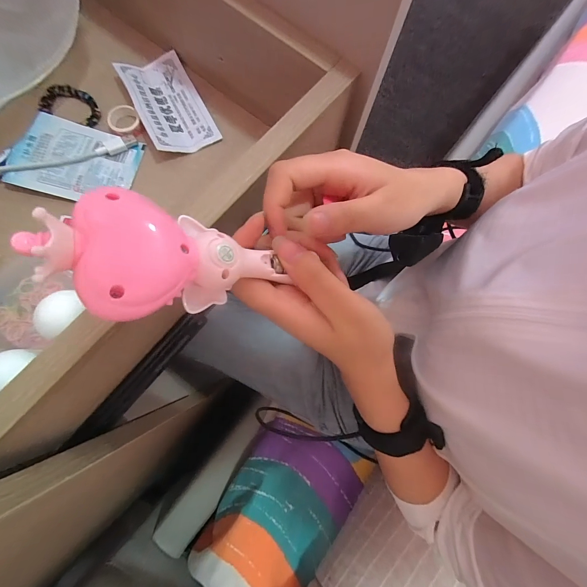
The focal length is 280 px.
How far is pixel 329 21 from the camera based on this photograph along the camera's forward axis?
8.45 inches

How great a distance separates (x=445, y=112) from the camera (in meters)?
1.106

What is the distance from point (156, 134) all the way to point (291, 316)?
9.50 inches

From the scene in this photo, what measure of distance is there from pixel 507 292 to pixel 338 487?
1.294 ft

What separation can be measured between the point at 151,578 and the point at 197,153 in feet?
1.913

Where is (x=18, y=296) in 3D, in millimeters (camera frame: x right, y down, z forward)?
(-232, 3, 237)

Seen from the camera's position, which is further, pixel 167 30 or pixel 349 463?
pixel 349 463

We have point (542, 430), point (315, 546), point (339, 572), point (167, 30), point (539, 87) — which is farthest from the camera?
point (539, 87)

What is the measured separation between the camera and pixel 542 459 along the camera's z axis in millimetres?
135

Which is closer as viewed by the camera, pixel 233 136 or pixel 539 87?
pixel 233 136

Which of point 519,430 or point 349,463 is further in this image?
point 349,463

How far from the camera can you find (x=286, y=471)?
44.1 cm

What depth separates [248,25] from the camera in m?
0.218

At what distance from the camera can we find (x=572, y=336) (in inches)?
5.45

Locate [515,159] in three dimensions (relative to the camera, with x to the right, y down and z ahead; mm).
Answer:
(224, -135, 284)

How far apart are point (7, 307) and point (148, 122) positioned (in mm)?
206

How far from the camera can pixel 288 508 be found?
41.1 centimetres

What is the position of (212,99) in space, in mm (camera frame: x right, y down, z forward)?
(-86, -207, 299)

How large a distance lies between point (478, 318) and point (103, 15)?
0.502 meters

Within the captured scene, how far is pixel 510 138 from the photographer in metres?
0.557

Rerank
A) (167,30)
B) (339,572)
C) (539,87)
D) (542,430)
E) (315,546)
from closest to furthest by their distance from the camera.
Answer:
(542,430) → (167,30) → (339,572) → (315,546) → (539,87)

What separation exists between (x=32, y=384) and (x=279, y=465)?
392 mm

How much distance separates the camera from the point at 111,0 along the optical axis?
0.984 feet
